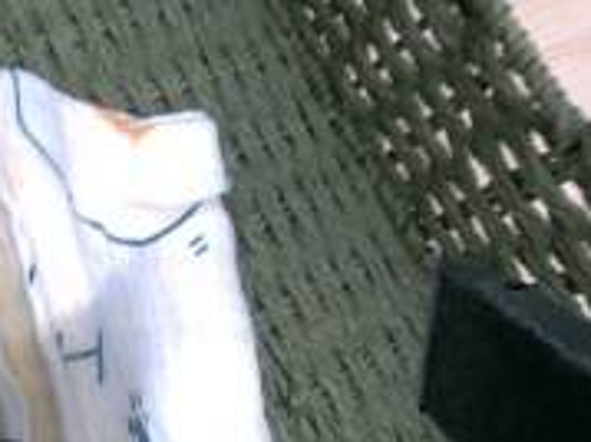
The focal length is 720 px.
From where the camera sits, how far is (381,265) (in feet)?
0.732

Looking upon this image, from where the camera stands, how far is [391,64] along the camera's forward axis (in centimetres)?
20.7

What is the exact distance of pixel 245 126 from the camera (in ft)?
0.713

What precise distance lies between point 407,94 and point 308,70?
0.038 meters

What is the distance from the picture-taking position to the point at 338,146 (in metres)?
0.230

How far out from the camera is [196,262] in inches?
6.58

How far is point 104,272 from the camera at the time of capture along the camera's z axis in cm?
13.7

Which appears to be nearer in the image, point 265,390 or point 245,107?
point 265,390

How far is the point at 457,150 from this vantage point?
0.203 meters

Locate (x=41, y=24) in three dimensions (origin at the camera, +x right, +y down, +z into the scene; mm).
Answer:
(-72, -57, 198)

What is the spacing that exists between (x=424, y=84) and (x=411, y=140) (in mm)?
19

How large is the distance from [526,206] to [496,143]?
1.7cm

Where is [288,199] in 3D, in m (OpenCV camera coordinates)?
(-0.003, -0.006, 0.216)

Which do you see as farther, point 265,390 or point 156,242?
point 265,390

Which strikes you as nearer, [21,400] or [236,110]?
[21,400]

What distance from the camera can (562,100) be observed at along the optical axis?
0.175 meters

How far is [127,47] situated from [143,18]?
12 mm

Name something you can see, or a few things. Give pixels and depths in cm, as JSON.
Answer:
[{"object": "soft printed cloth pouch", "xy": [104, 364], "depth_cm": 12.6}]
